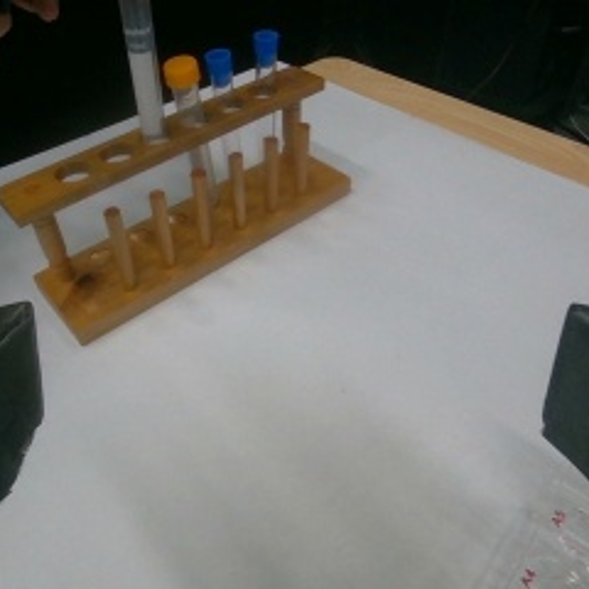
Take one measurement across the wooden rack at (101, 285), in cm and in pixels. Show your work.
Actual size ≈ 19.8 cm
Edge pixels: (49, 261), (307, 140)
Apparent size = √((307 - 49)² + (261 - 140)²) = 285 px
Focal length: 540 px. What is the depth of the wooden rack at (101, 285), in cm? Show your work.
Distance = focal length · actual size / apparent size = 540 · 19.8 / 285 = 37.5 cm
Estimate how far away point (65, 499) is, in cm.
26.0
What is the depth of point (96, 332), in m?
0.33
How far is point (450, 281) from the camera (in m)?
0.35
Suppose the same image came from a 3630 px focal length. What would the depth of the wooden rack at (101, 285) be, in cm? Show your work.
Distance = focal length · actual size / apparent size = 3630 · 19.8 / 285 = 252.2 cm
